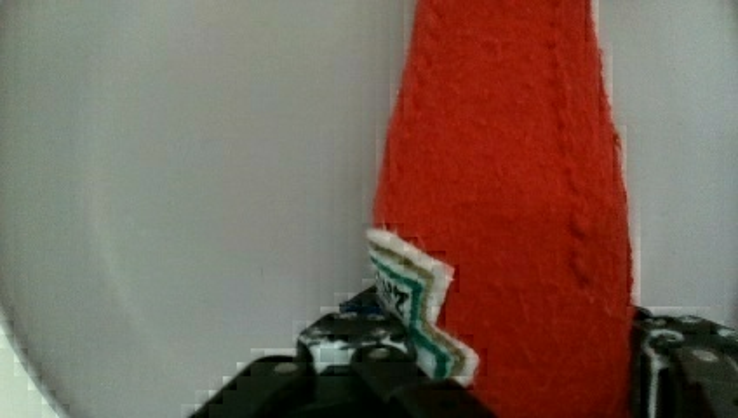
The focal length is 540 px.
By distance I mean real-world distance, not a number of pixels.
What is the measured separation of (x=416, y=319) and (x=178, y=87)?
0.102 meters

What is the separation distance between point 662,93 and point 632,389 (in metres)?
0.094

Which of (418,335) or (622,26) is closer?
(418,335)

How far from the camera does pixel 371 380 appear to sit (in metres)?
0.099

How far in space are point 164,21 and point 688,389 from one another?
0.168 m

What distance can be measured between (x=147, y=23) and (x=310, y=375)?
0.392 ft

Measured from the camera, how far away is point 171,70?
165mm

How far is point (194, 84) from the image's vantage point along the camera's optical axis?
0.165 meters

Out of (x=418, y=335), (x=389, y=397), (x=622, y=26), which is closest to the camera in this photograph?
(x=389, y=397)

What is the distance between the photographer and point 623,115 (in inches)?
6.80

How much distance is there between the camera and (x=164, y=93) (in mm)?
165

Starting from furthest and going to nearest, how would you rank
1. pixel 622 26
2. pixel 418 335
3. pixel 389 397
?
pixel 622 26, pixel 418 335, pixel 389 397

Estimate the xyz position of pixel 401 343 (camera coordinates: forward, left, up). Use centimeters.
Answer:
(11.7, -0.5, -3.1)

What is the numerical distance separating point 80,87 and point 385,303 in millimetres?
114

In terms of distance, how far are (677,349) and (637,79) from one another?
0.090 meters

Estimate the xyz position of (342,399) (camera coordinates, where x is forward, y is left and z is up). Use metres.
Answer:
(0.102, 0.007, -0.037)

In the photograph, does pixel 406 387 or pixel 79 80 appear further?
pixel 79 80

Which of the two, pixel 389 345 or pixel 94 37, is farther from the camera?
pixel 94 37

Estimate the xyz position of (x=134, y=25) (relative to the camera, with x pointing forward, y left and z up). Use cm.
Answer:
(16.3, 7.3, 5.4)

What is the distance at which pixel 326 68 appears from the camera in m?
0.167

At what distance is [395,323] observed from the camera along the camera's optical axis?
129mm

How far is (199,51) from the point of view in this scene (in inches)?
6.49

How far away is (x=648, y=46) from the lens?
172 millimetres
